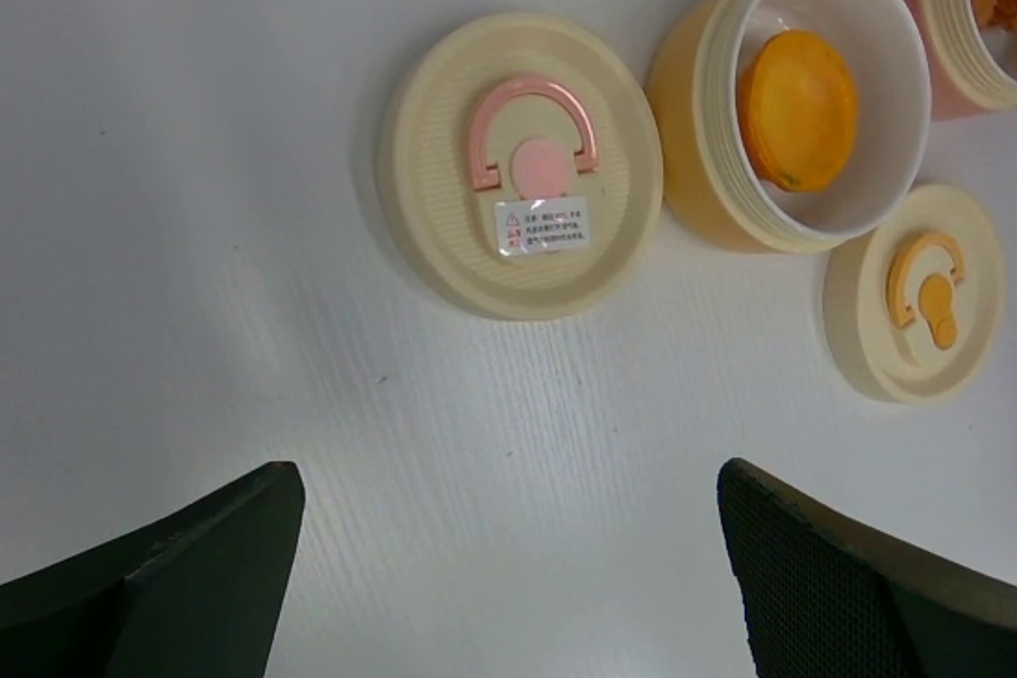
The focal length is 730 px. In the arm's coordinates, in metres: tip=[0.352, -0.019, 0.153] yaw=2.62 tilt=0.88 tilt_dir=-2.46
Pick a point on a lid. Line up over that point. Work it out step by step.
Lid: at (519, 167)
Going straight down, the gripper lands at: (363, 414)
Gap right in the image ≈ 0.056 m
Gap up in the image ≈ 0.092 m
Image right, in the arm's axes = (cos(yaw), sin(yaw)) = (cos(2.62), sin(2.62)) = (-0.867, 0.498)
Image up, in the arm's axes = (-sin(yaw), cos(yaw)) = (-0.498, -0.867)
Move = gap right · image right + gap up · image up = 0.056 · (-0.867, 0.498) + 0.092 · (-0.498, -0.867) = (-0.094, -0.052) m
Goal = tip + move = (0.352, -0.019) + (-0.094, -0.052) = (0.258, -0.071) m
Length of the move = √((-0.094)² + (-0.052)²) = 0.107 m
Lined up before moving (within 0.02 m)? 0.107 ≥ 0.02, so no
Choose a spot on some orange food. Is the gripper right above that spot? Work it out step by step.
Orange food: at (795, 97)
Going straight down, the gripper lands at: (363, 414)
Gap right in the image ≈ 0.174 m
Gap up in the image ≈ 0.127 m
Image right, in the arm's axes = (cos(yaw), sin(yaw)) = (cos(2.62), sin(2.62)) = (-0.867, 0.498)
Image up, in the arm's axes = (-sin(yaw), cos(yaw)) = (-0.498, -0.867)
Move = gap right · image right + gap up · image up = 0.174 · (-0.867, 0.498) + 0.127 · (-0.498, -0.867) = (-0.214, -0.023) m
Goal = tip + move = (0.352, -0.019) + (-0.214, -0.023) = (0.138, -0.042) m
Length of the move = √((-0.214)² + (-0.023)²) = 0.215 m
Lined up (within 0.02 m)? 0.215 ≥ 0.02, so no
